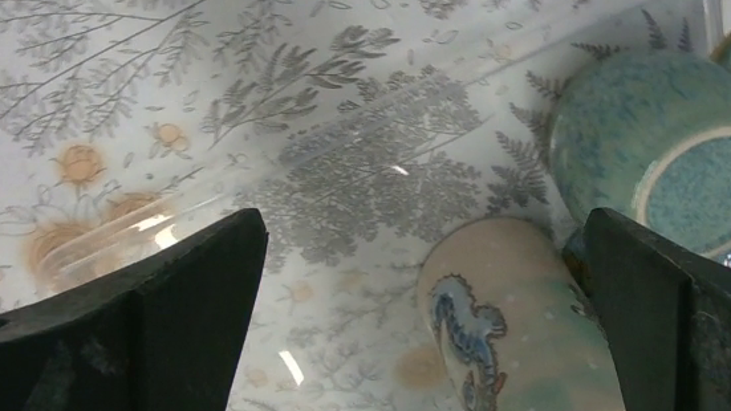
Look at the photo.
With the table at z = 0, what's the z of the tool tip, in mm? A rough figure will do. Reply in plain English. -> I'd estimate 158 mm.
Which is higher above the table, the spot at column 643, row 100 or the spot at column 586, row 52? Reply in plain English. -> The spot at column 643, row 100 is higher.
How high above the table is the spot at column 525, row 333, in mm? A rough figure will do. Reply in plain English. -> It's 91 mm up.
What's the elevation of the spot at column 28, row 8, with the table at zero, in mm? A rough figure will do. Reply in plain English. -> It's 0 mm up.
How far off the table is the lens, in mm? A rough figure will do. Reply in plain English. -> It's 283 mm up.
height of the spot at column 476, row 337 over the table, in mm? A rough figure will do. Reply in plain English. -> It's 77 mm up.
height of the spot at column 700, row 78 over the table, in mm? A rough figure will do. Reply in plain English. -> It's 72 mm up.
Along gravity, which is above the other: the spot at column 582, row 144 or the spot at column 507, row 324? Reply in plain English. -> The spot at column 507, row 324 is higher.
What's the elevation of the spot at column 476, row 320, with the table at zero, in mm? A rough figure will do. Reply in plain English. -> Its height is 69 mm.
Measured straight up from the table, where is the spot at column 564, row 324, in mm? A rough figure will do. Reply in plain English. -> It's 92 mm up.
